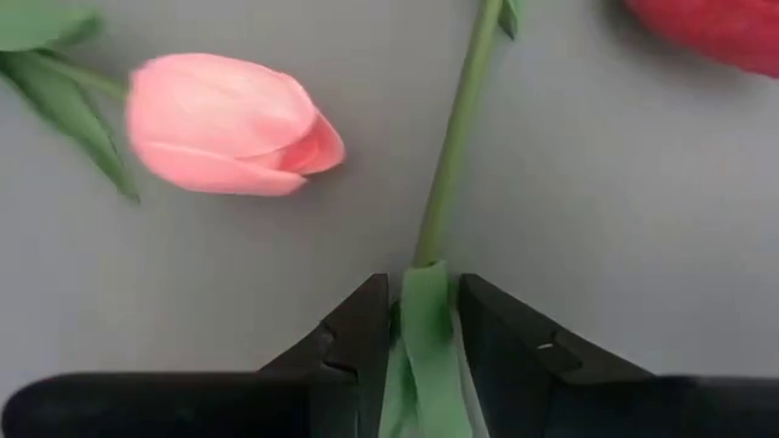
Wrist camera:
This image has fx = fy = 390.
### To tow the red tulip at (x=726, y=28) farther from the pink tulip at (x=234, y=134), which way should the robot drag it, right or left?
right

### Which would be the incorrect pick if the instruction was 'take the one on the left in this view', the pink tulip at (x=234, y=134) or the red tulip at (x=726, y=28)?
the red tulip

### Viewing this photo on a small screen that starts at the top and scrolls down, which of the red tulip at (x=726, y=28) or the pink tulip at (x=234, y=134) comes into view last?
the pink tulip

